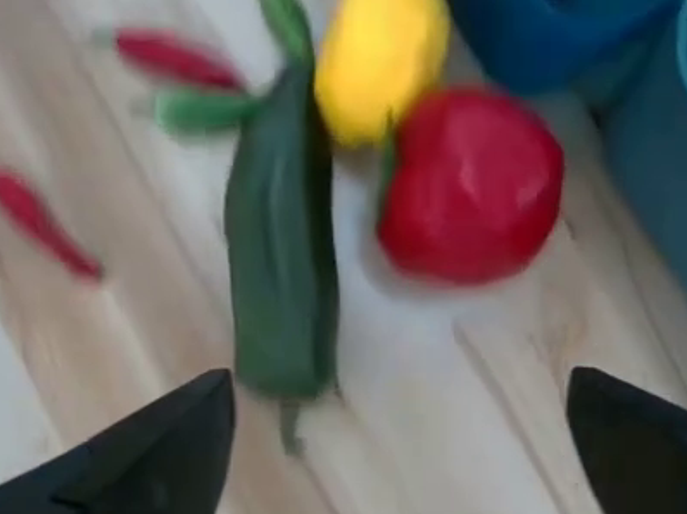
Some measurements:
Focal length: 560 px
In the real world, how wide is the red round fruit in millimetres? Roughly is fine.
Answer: 55
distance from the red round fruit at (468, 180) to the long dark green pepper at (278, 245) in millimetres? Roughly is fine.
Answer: 70
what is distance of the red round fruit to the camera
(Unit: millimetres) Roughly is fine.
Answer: 171
